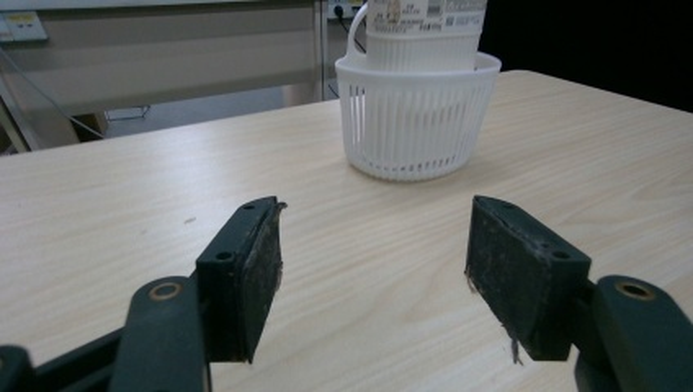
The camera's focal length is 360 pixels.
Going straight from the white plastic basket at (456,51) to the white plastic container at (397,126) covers 77 millimetres.
